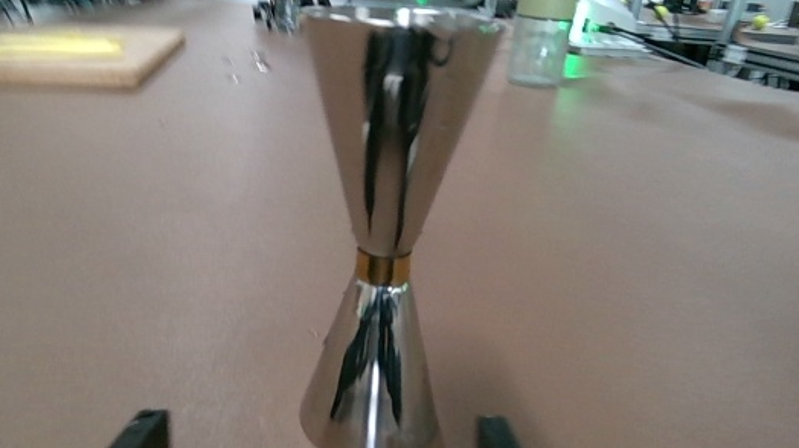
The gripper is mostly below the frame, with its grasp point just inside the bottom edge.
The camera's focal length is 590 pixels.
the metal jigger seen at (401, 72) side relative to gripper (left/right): right
